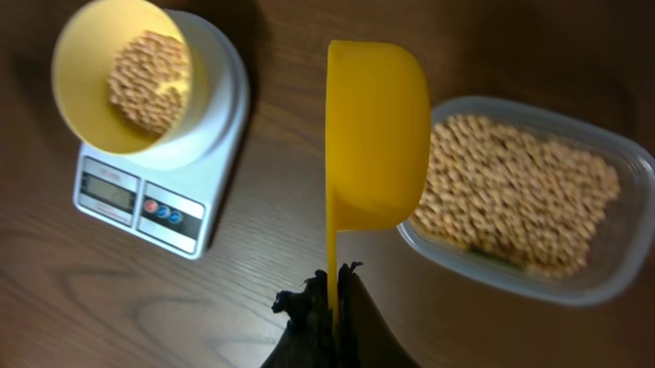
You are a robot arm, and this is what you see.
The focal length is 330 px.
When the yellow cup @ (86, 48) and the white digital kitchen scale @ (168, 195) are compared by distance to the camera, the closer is the yellow cup.
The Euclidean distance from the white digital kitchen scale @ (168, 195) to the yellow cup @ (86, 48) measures 13.9 centimeters.
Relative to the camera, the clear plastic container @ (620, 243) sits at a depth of 21.8 centimeters.
